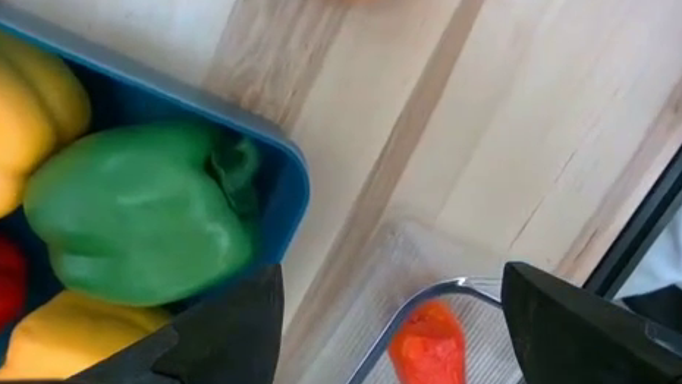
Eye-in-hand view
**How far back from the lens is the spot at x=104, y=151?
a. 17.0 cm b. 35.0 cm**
a

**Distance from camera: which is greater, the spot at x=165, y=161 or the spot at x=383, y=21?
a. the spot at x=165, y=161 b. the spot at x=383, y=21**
b

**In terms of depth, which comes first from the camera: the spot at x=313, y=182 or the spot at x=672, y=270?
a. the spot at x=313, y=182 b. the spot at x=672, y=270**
a

